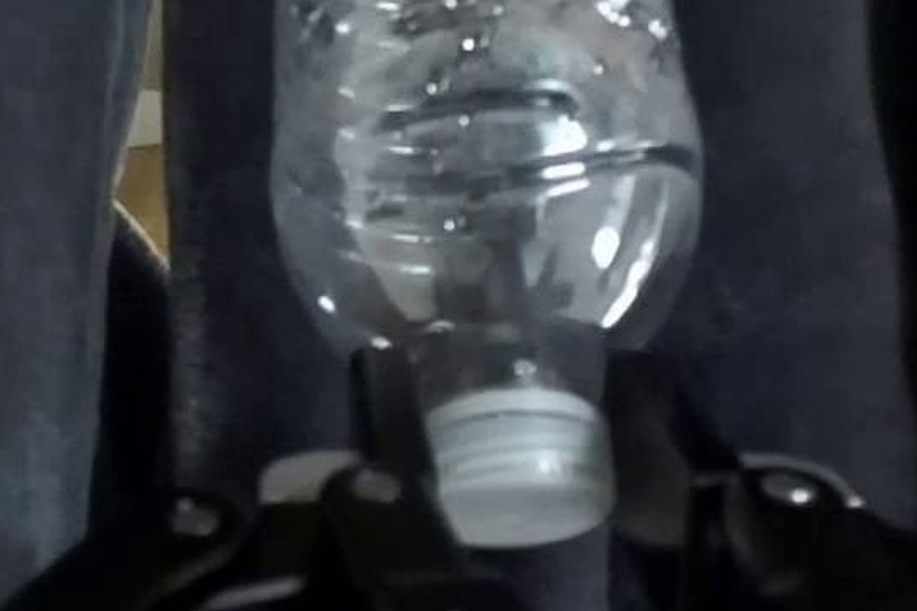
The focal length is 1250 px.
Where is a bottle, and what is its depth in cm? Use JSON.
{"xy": [482, 101], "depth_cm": 16.7}
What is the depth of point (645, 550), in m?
0.149
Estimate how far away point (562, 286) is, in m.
0.162
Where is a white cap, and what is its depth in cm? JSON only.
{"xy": [519, 438], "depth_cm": 15.4}
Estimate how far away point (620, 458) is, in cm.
15.3
